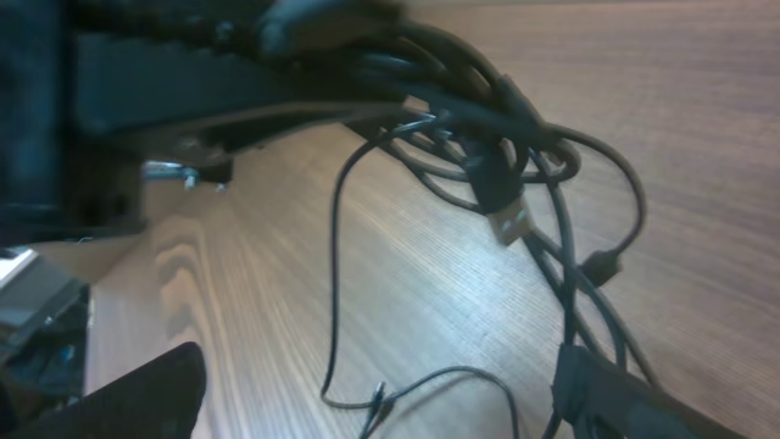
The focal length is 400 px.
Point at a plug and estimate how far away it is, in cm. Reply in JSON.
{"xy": [600, 267], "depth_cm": 27.6}
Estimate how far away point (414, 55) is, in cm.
10.0
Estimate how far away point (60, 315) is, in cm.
190.2
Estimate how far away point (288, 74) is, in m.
0.096
